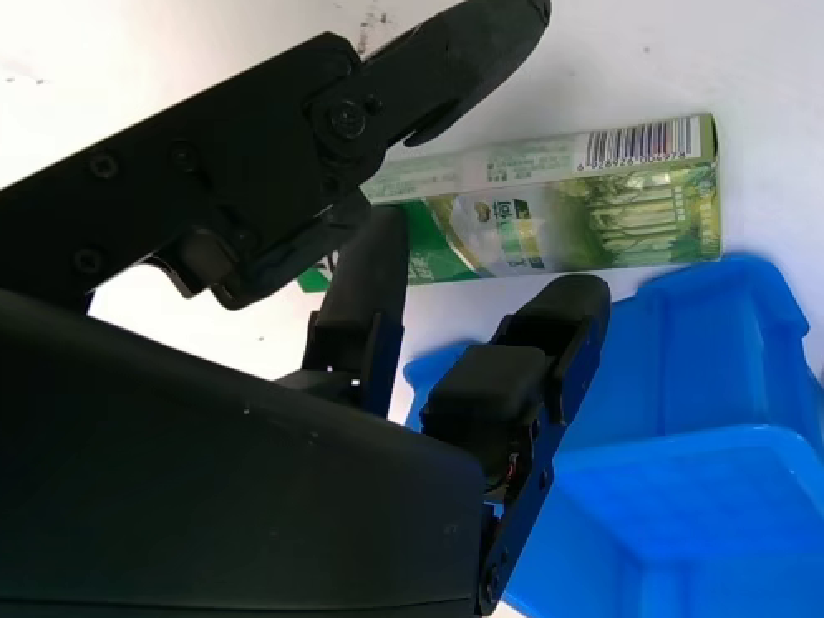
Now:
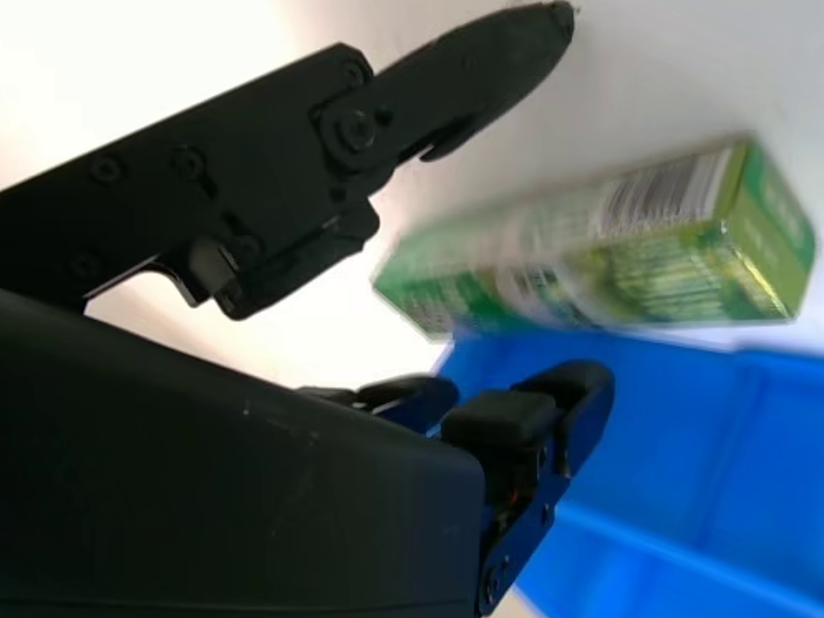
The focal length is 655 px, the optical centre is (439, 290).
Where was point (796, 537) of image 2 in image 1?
[728, 395]
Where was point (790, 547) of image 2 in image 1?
[726, 404]
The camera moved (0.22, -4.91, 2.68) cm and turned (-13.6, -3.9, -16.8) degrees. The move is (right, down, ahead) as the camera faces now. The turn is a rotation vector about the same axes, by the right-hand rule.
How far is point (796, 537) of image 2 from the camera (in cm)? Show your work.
Same point in image 1: (728, 395)
Lens distortion: small
With the camera's turn undone = (728, 395) rotated by (13.6, 3.9, 16.8) degrees = (754, 328)
Disparity in y = 328 − 537 = -209 px
Pixels from centre = 328 − 290 = 38 px
Depth = (focal length × move down − pixels from centre × move ahead) ÷ disparity = (655 × (-4.91) − 38 × 2.68) ÷ (-209) = (-3216.05 − 101.84) ÷ (-209) = -3317.89 ÷ (-209) = 15.9 cm
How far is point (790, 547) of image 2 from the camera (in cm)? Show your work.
Same point in image 1: (726, 404)
Lens distortion: small
With the camera's turn undone = (726, 404) rotated by (13.6, 3.9, 16.8) degrees = (748, 335)
Disparity in y = 335 − 547 = -212 px
Pixels from centre = 335 − 290 = 45 px
Depth = (focal length × move down − pixels from centre × move ahead) ÷ disparity = (655 × (-4.91) − 45 × 2.68) ÷ (-212) = (-3216.05 − 120.6) ÷ (-212) = -3336.65 ÷ (-212) = 15.7 cm
